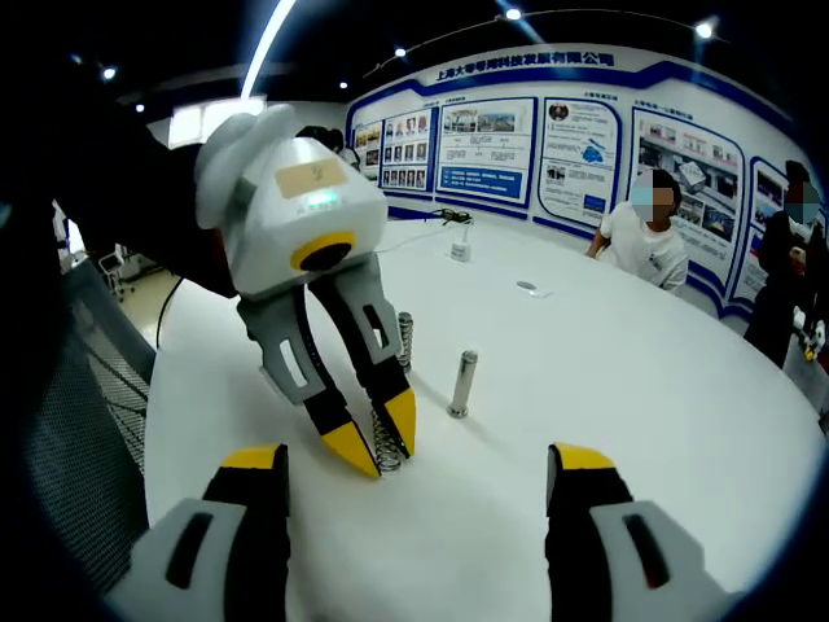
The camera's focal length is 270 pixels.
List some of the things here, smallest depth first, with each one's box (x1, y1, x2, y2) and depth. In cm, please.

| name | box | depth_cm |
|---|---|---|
| metal pin | [447, 350, 478, 419] | 20.5 |
| small white bottle | [451, 224, 471, 263] | 57.0 |
| blue white poster board | [539, 98, 620, 225] | 162.8 |
| blue white poster board | [437, 97, 535, 206] | 218.5 |
| blue white poster board | [380, 108, 437, 192] | 288.2 |
| blue white poster board | [354, 121, 382, 184] | 354.1 |

